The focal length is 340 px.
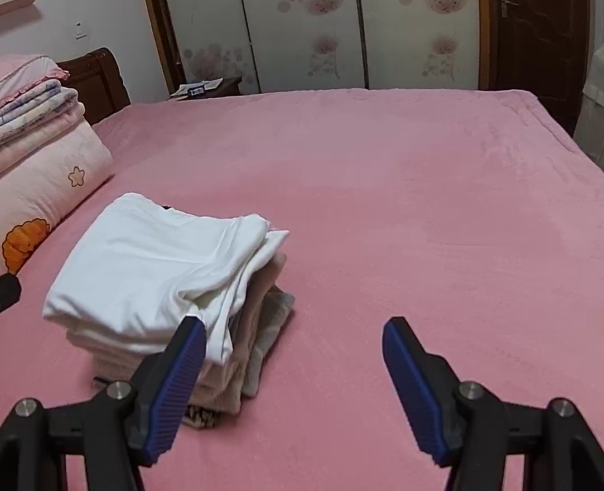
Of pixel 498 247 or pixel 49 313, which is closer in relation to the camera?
pixel 49 313

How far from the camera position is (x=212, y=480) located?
32.7cm

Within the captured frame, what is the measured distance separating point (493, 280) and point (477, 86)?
1770mm

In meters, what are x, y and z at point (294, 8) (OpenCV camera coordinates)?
(-0.040, -1.420, 1.689)

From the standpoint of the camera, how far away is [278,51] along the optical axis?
6.270 ft

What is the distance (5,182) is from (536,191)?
50.84 inches

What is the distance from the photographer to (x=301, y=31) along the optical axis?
178.6cm

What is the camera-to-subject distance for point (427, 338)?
1.431 ft

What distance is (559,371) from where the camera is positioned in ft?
1.118

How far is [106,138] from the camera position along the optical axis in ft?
4.384

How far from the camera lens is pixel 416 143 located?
87.5 centimetres

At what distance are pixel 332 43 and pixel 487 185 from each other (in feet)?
5.153

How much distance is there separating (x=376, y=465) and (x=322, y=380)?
0.445 feet

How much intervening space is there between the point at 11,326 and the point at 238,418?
58.2cm

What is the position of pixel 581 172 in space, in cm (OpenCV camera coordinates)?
(72.2, -17.8, 64.5)

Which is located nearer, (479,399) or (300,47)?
(479,399)

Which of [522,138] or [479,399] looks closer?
[479,399]

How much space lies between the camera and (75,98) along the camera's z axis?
2.573ft

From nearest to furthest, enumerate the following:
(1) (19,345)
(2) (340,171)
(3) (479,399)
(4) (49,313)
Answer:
(3) (479,399) < (4) (49,313) < (1) (19,345) < (2) (340,171)

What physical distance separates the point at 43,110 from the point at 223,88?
1315mm

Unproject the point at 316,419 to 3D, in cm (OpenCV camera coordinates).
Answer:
(1.8, 21.2, 37.9)

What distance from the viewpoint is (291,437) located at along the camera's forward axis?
364 millimetres

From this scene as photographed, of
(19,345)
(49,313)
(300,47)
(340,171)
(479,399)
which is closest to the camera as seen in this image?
(479,399)
